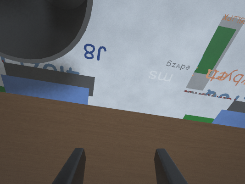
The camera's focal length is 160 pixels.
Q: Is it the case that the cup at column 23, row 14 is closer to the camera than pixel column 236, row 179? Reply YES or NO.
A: YES
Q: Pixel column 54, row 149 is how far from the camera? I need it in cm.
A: Roughly 175.7 cm.
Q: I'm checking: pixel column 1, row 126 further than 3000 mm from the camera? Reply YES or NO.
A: NO
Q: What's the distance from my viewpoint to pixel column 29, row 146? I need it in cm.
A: That's 172.2 cm.
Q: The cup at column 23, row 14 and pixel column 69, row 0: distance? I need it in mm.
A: Straight line: 57 mm.
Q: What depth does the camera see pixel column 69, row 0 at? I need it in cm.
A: That's 18.0 cm.
